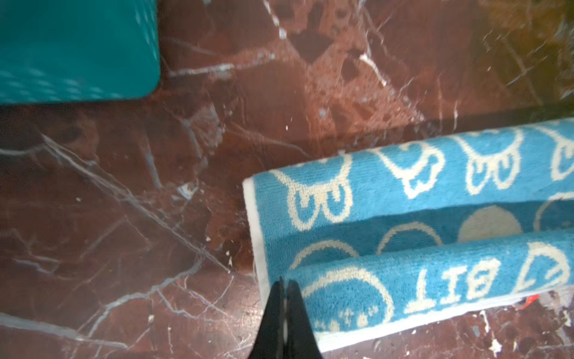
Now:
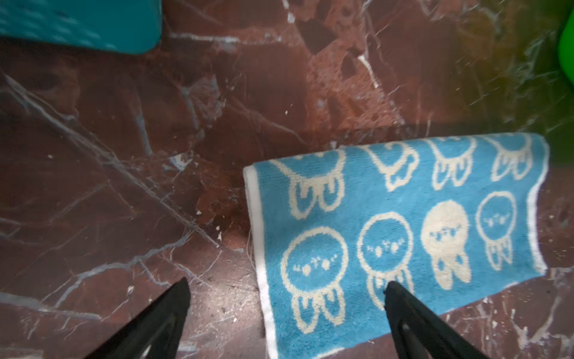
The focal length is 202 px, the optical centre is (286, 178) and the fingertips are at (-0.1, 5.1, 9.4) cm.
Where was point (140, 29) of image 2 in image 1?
[139, 76]
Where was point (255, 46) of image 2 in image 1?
[249, 68]
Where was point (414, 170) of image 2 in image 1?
[440, 173]
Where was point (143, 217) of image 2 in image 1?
[157, 247]
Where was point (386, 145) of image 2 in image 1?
[401, 146]
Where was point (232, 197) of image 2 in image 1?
[239, 221]
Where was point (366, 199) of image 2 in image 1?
[382, 208]
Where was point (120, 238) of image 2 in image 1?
[139, 269]
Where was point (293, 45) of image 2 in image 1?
[287, 59]
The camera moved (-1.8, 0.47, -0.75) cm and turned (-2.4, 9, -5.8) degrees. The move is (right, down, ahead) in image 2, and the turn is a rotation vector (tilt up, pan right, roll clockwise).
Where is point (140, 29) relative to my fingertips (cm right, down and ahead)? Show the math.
Match in image 1: (139, 76)
Lens distortion: small
Without the rotation = (139, 76) rotated by (2.4, -9, 5.8) degrees = (93, 31)
Disparity in x = 93 - 140 = -47 px
Pixels from centre = 93 - 286 = -193 px
Depth = (focal length * move right - pixels from centre * move ahead) / disparity = (202 * (-1.8) - (-193) * (-0.75)) / (-47) = (-363.6 - 144.75) / (-47) = -508.35 / (-47) = 10.8 cm
Right of the camera ≈ -7.8 cm
Down from the camera ≈ -7.5 cm
From the fingertips = (right, down, depth) - fingertips = (-7.8, -7.5, 10.8) - (-0.1, 5.1, 9.4) = (-7.7, -12.6, 1.4) cm
Between the fingers? no
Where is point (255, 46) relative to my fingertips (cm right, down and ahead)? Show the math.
Match in image 1: (249, 68)
Lens distortion: small
Without the rotation = (249, 68) rotated by (2.4, -9, 5.8) degrees = (226, 47)
Disparity in x = 226 - 255 = -29 px
Pixels from centre = 226 - 286 = -60 px
Depth = (focal length * move right - pixels from centre * move ahead) / disparity = (202 * (-1.8) - (-60) * (-0.75)) / (-29) = (-363.6 - 45) / (-29) = -408.6 / (-29) = 14.1 cm
Right of the camera ≈ -2.2 cm
Down from the camera ≈ -8.6 cm
From the fingertips = (right, down, depth) - fingertips = (-2.2, -8.6, 14.1) - (-0.1, 5.1, 9.4) = (-2.1, -13.7, 4.7) cm
Between the fingers? no
